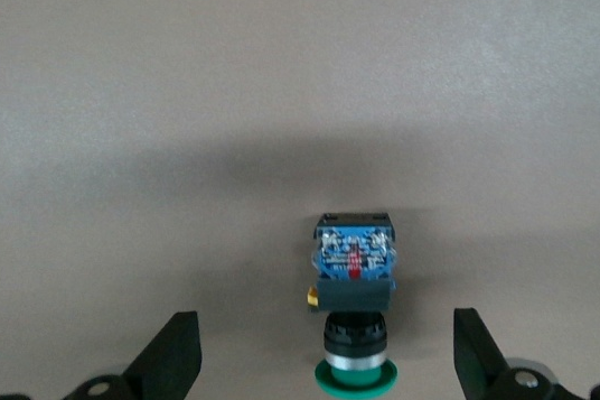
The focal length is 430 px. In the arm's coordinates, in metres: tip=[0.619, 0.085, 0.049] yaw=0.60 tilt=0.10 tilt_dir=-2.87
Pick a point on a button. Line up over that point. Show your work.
Button: at (353, 306)
Going straight down, the gripper lands at: (334, 295)
Gap right in the image ≈ 0.007 m
Gap up in the image ≈ -0.005 m
Image right, in the arm's axes = (cos(yaw), sin(yaw)) = (cos(0.60), sin(0.60)) = (0.825, 0.565)
Image up, in the arm's axes = (-sin(yaw), cos(yaw)) = (-0.565, 0.825)
Move = gap right × image right + gap up × image up = 0.007 × (0.825, 0.565) + (-0.005) × (-0.565, 0.825) = (0.009, 0.000) m
Goal = tip + move = (0.619, 0.085) + (0.009, 0.000) = (0.628, 0.085) m
Distance to move = √(0.009² + 0.000²) = 0.009 m
Already lined up (within 0.02 m)? 0.009 < 0.02, so yes
